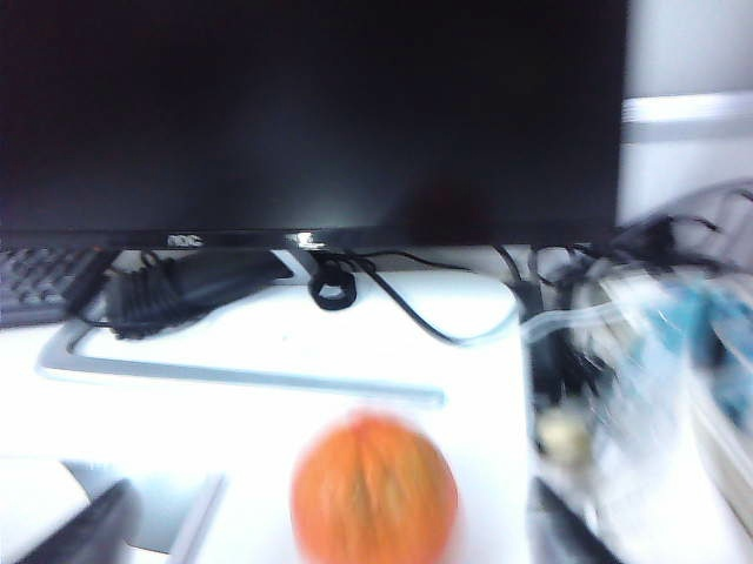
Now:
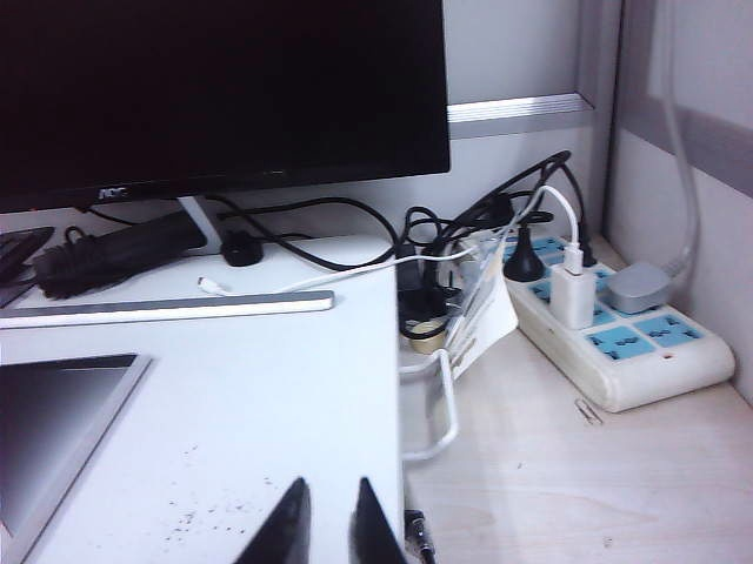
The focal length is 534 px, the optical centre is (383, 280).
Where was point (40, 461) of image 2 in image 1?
out of view
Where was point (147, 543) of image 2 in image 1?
out of view
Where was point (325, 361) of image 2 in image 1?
hidden
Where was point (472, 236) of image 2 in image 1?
[618, 278]
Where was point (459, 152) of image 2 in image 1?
hidden
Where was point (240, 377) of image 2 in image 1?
hidden
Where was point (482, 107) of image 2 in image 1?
[650, 102]
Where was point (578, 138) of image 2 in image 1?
out of view
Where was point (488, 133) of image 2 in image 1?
[655, 138]
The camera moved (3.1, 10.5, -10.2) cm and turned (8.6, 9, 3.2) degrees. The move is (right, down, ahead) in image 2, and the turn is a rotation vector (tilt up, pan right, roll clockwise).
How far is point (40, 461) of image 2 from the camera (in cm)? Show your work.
Same point in image 1: out of view, so can't triangulate
Estimated depth: about 28.6 cm
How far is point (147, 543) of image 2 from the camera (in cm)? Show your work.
Same point in image 1: out of view, so can't triangulate
Estimated depth: about 23.5 cm
